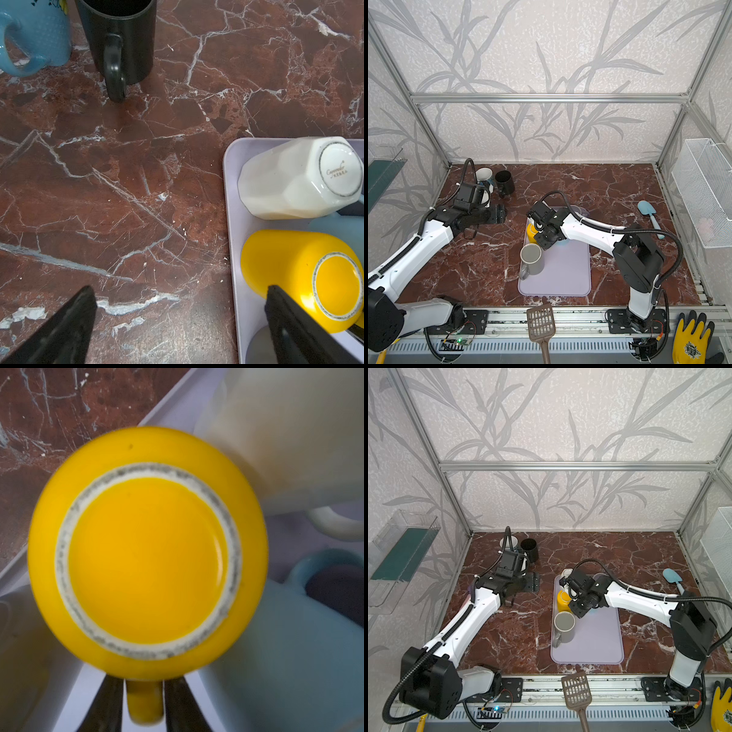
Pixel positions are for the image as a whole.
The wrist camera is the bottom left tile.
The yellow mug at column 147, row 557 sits 0.057 m from the camera.
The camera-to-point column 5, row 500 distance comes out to 0.133 m.
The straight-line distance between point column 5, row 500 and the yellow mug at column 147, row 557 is 0.151 m.
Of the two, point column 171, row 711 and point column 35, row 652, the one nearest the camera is point column 171, row 711.
